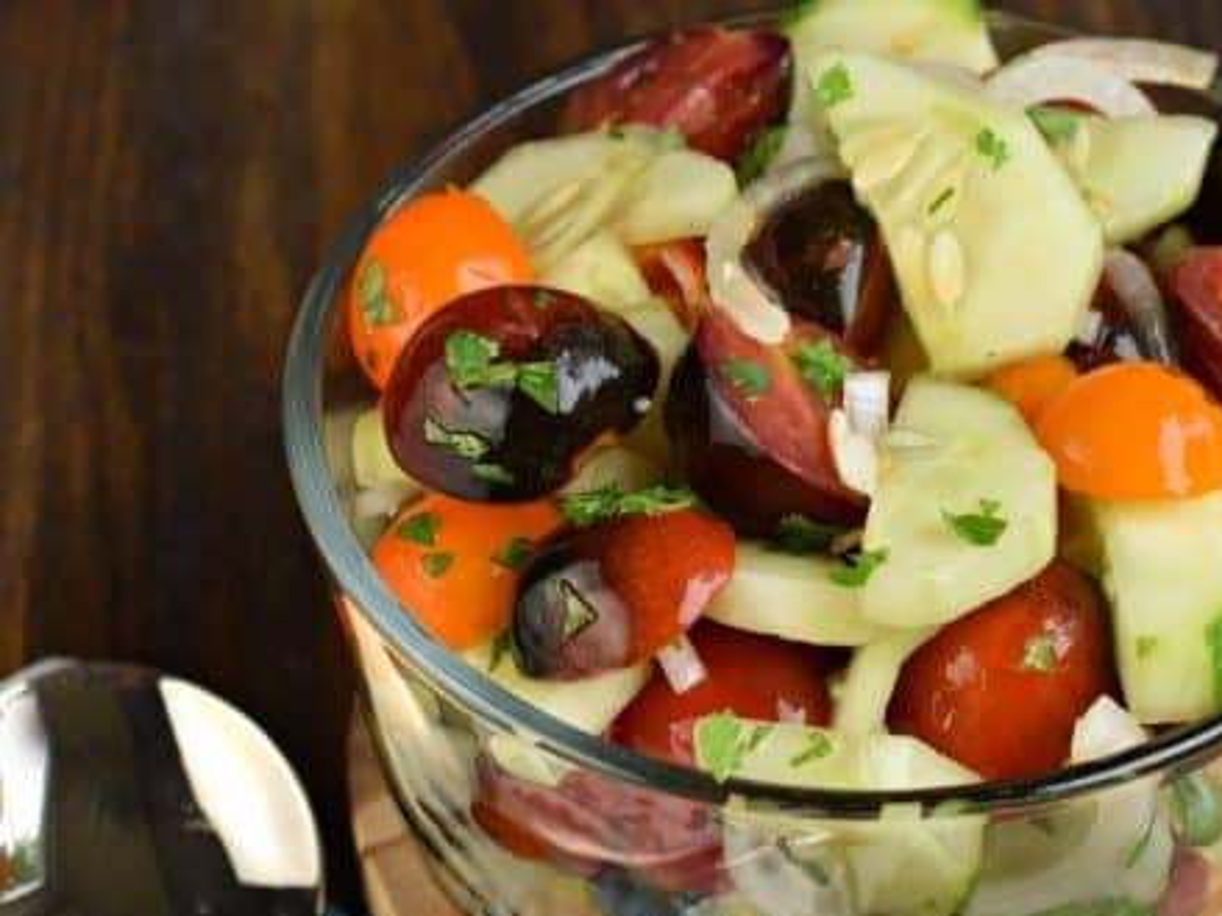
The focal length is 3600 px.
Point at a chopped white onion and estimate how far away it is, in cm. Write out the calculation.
Pixel: (1137, 59)
Edges: (1020, 57), (1215, 70)
Span in the image = sqrt((1215 - 1020)**2 + (70 - 57)**2) = 195 px
Real span ~ 2.8 cm
Depth = focal length * real span / span in the image = 3600 * 2.8 / 195 = 51.7 cm
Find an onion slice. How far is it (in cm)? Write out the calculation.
Pixel: (739, 235)
Edges: (733, 318), (786, 162)
Span in the image = sqrt((786 - 733)**2 + (318 - 162)**2) = 165 px
Real span ~ 2.1 cm
Depth = focal length * real span / span in the image = 3600 * 2.1 / 165 = 45.8 cm
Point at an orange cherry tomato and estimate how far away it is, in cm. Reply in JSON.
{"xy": [1139, 435], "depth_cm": 42.9}
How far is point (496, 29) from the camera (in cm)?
64.3
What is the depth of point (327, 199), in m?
0.607
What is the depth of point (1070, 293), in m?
0.450
